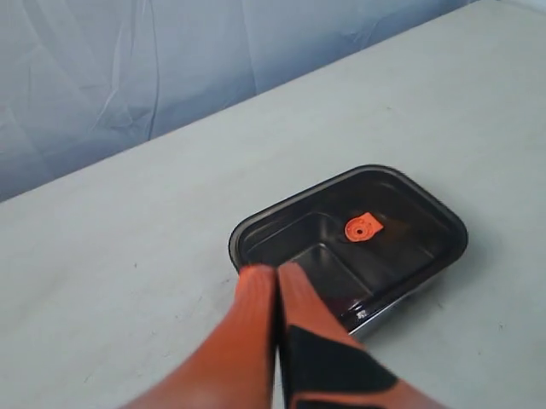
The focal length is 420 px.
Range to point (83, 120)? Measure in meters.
0.694 meters.
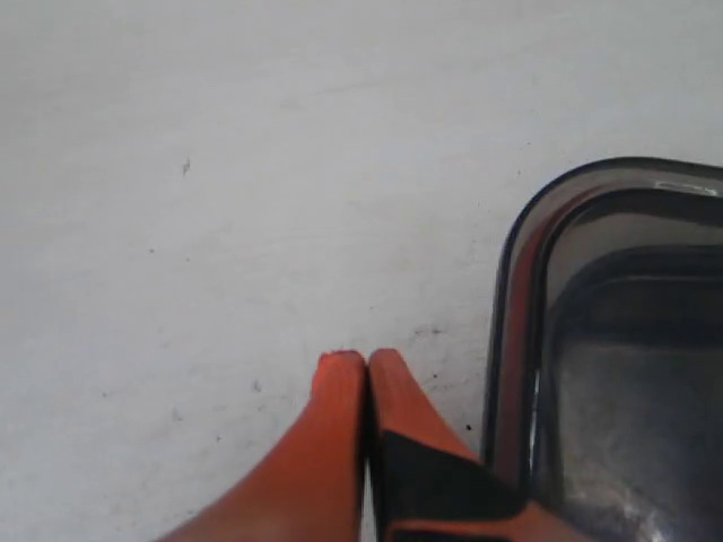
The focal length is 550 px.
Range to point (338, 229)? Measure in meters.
0.216 meters.
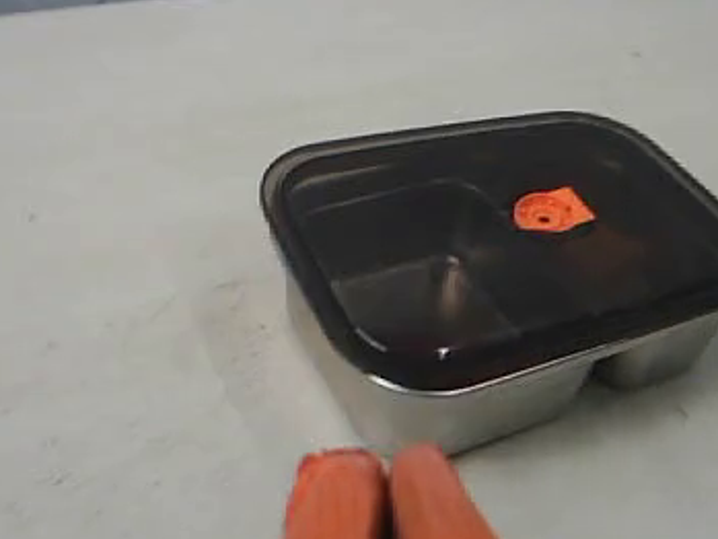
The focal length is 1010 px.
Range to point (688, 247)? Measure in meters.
0.474 meters.
